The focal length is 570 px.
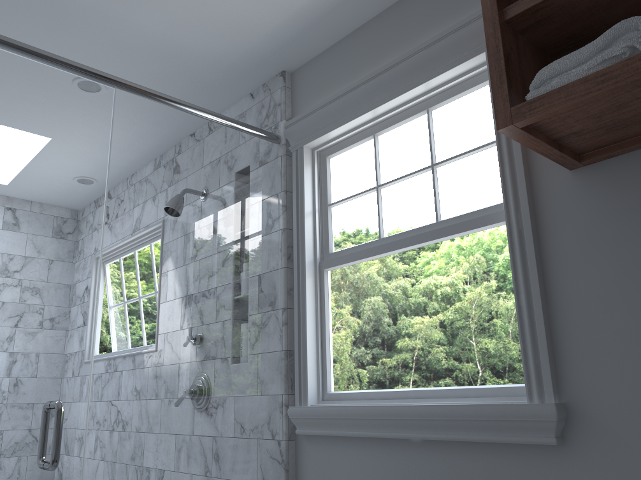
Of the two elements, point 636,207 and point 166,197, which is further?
point 166,197

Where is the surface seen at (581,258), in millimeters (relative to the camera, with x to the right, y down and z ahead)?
(650, 45, 1411)

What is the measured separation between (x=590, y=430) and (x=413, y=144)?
9.00 feet

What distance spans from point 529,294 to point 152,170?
571 cm

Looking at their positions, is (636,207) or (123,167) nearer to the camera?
(636,207)

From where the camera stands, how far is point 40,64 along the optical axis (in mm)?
5632

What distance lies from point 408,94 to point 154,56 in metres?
1.11

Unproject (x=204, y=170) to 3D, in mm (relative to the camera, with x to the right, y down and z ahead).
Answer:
(-1322, -786, 6420)

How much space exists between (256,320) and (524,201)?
4.15 metres

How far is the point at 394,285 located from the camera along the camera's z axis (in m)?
14.6

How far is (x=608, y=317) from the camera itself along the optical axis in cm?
134

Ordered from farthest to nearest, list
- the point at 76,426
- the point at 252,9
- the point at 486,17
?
the point at 76,426
the point at 252,9
the point at 486,17

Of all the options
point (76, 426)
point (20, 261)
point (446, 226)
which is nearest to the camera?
point (446, 226)

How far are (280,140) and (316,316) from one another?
0.77m

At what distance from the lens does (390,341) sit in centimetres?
1408

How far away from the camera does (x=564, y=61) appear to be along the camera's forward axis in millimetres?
1170

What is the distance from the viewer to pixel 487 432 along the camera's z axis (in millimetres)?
1491

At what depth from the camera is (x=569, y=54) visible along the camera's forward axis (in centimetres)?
117

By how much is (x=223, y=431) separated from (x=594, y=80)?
4286mm

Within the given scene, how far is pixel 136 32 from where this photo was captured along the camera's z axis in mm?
2199

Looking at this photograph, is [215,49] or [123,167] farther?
[123,167]

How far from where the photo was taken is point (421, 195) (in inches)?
607

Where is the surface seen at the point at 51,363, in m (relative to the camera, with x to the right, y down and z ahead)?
(-2.67, 1.23, 5.60)
